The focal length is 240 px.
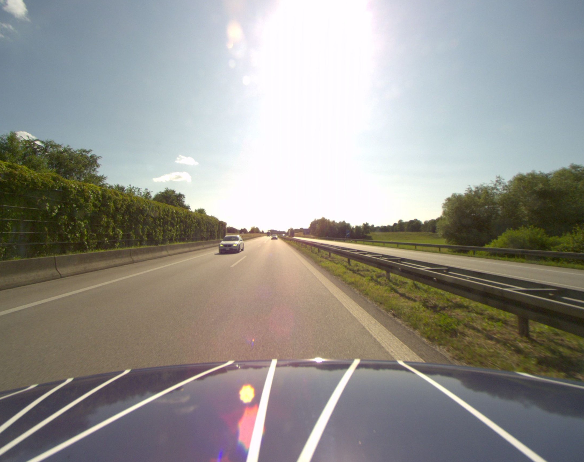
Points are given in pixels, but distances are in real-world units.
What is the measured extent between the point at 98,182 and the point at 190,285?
49304mm

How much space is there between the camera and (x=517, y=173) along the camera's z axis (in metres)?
48.4

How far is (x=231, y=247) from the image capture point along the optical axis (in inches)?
785

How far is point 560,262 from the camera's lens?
1636cm

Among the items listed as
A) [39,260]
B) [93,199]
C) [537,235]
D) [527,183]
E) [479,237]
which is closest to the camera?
[39,260]

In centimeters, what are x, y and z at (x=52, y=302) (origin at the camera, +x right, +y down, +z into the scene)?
(-646, 191, 602)

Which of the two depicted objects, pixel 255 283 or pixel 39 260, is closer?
pixel 255 283

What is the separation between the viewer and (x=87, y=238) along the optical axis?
12.6m

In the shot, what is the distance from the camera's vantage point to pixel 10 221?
883 centimetres

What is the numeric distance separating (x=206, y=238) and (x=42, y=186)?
26504mm

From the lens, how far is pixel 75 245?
11915 mm

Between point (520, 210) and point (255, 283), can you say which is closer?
point (255, 283)

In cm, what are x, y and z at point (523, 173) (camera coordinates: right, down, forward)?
(4158, -1038, 4812)

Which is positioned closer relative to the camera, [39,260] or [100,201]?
[39,260]

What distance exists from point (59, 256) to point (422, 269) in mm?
17373

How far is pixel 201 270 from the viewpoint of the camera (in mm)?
11488

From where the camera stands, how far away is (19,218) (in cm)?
918

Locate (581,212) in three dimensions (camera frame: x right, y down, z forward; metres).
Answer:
(36.84, -2.32, 34.54)

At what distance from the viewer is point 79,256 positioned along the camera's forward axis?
10126 mm

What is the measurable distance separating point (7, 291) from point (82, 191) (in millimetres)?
6832

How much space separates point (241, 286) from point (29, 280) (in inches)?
295

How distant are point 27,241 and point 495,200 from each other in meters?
50.5

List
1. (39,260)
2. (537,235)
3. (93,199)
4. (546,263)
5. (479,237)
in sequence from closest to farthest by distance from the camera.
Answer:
1. (39,260)
2. (93,199)
3. (546,263)
4. (537,235)
5. (479,237)
